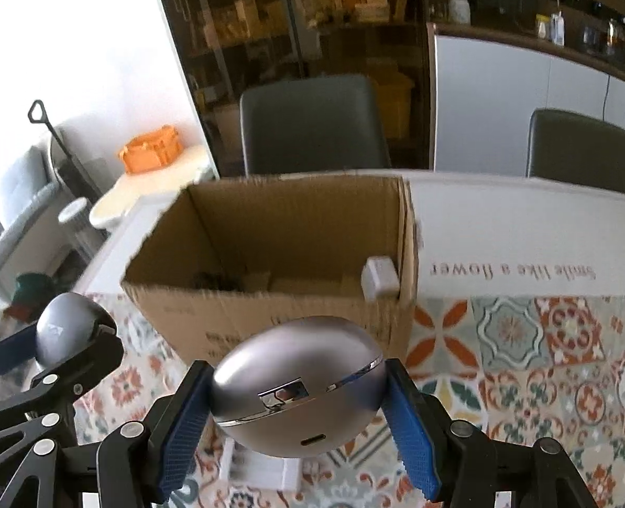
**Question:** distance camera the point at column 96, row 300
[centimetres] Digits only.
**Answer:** 45.1

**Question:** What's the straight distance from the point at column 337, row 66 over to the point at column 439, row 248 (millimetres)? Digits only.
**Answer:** 907

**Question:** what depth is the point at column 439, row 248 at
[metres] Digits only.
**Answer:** 0.426

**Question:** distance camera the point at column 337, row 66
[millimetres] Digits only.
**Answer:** 1030

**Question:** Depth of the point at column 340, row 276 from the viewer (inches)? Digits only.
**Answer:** 15.3

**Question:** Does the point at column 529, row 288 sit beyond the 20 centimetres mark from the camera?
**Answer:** yep

